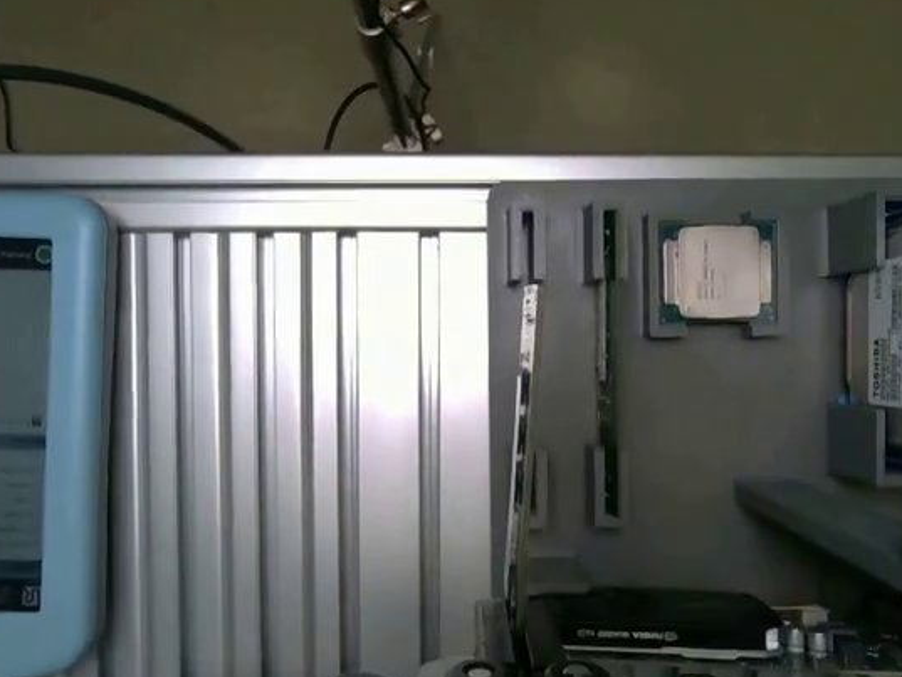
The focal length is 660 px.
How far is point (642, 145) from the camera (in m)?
1.183
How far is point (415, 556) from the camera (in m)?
0.324
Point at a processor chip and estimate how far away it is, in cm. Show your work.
Position in the image: (718, 264)
Opposite edges: (664, 272), (771, 272)
Apparent span = 771 - 664 = 107 px
Actual span ≈ 4.9 cm
Depth = focal length · actual span / apparent span = 660 · 4.9 / 107 = 30.2 cm
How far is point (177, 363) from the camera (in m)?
0.320
